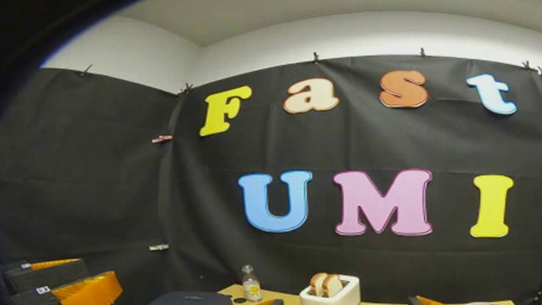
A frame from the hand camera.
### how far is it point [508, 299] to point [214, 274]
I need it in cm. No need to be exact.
138

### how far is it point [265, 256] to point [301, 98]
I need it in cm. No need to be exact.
76

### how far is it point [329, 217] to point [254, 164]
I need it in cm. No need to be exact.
40

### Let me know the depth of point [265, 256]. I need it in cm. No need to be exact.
92

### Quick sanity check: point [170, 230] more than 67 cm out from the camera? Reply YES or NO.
YES

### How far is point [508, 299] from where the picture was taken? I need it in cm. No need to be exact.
34

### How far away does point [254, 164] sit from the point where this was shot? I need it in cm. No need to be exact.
100

